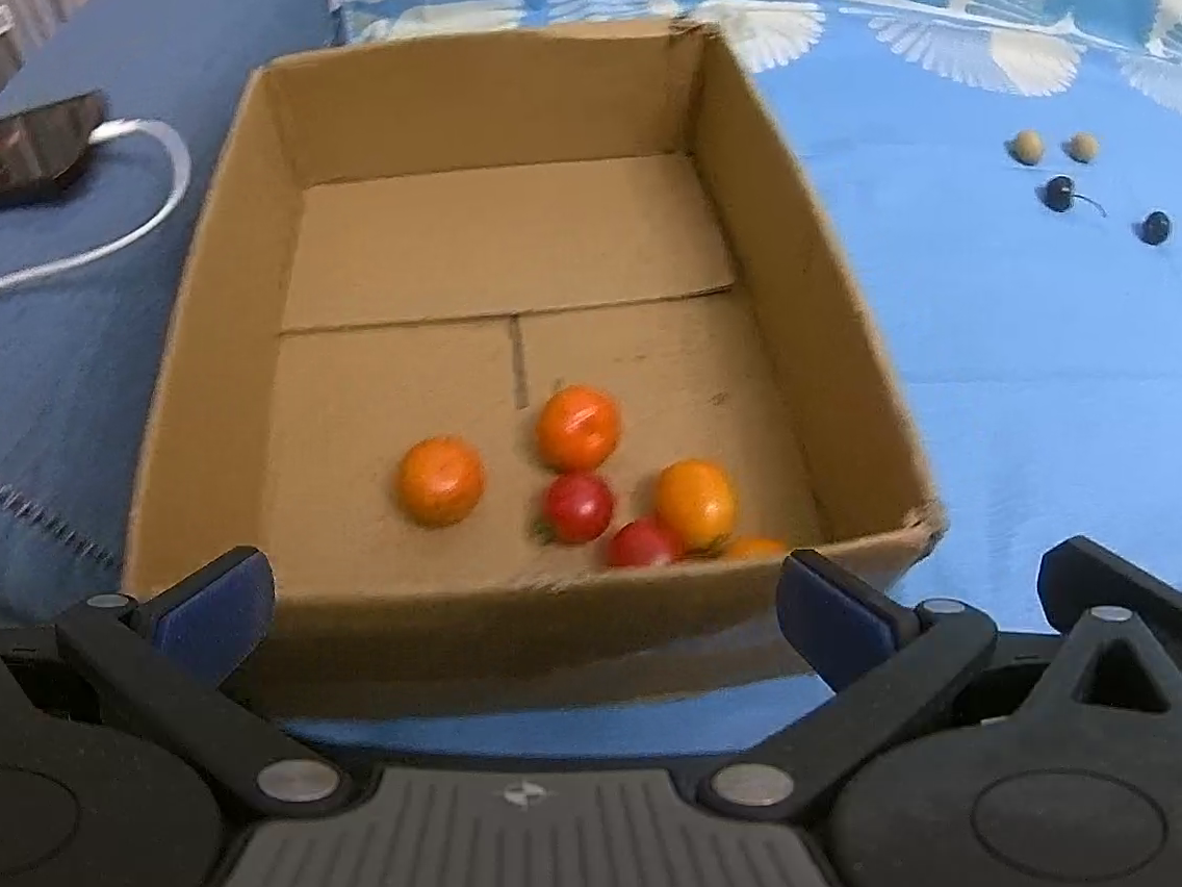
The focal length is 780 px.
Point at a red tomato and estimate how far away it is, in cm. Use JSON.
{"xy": [577, 507], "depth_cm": 33.2}
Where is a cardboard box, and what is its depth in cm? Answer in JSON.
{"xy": [444, 229], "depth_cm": 47.7}
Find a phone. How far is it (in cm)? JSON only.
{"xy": [22, 159], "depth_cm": 32.3}
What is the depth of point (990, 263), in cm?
47.1
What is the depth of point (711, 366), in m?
0.404
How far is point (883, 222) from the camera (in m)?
0.501
